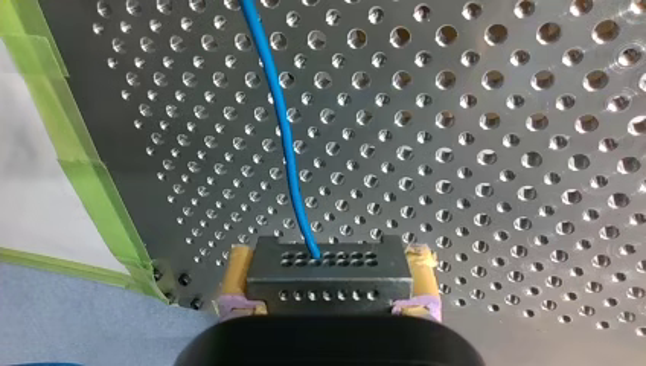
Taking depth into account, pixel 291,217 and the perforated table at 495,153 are 0.133 m apart.
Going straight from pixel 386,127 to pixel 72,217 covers 0.295 m.
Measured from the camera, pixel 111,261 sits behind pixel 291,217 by 0.121 m.
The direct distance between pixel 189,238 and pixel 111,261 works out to 0.119 m.
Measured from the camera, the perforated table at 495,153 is 0.223 m away.
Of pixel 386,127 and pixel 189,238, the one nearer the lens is pixel 386,127.
